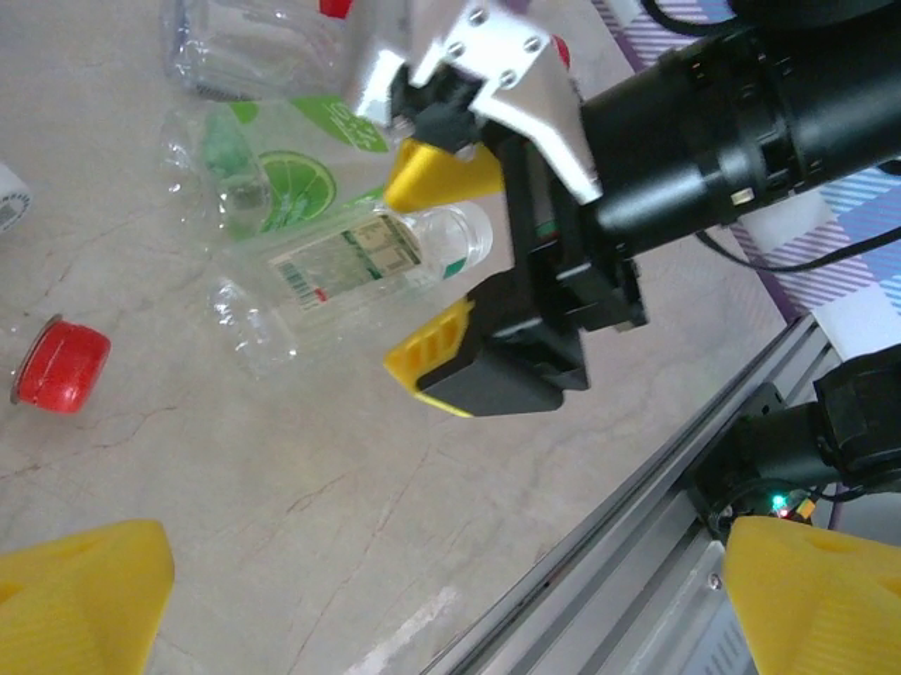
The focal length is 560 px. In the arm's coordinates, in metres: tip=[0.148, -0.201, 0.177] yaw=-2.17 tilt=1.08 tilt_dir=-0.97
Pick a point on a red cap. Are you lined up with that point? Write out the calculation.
Red cap: pixel (64, 364)
Where the gripper would land if it went straight down: (208, 603)
Error right in the image: about -0.070 m
Error up in the image: about 0.066 m
Image right, in the arm's axes = (cos(yaw), sin(yaw)) = (cos(-2.17), sin(-2.17)) = (-0.564, -0.826)
Image up, in the arm's axes = (-sin(yaw), cos(yaw)) = (0.826, -0.564)
Move = error right * image right + error up * image up = -0.070 * (-0.564, -0.826) + 0.066 * (0.826, -0.564) = (0.094, 0.021) m
Target = tip + move = (0.148, -0.201) + (0.094, 0.021) = (0.242, -0.180) m
Distance to move = sqrt(0.094^2 + 0.021^2) = 0.096 m
Lined up (within 0.02 m)? 0.096 >= 0.02, so no
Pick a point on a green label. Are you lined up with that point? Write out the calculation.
Green label: pixel (330, 113)
Where the gripper would land if it went straight down: (208, 603)
Error right in the image: about 0.000 m
Error up in the image: about 0.212 m
Image right, in the arm's axes = (cos(yaw), sin(yaw)) = (cos(-2.17), sin(-2.17)) = (-0.564, -0.826)
Image up, in the arm's axes = (-sin(yaw), cos(yaw)) = (0.826, -0.564)
Move = error right * image right + error up * image up = 0.000 * (-0.564, -0.826) + 0.212 * (0.826, -0.564) = (0.175, -0.120) m
Target = tip + move = (0.148, -0.201) + (0.175, -0.120) = (0.323, -0.321) m
Distance to move = sqrt(0.175^2 + (-0.120)^2) = 0.212 m
Lined up (within 0.02 m)? 0.212 >= 0.02, so no
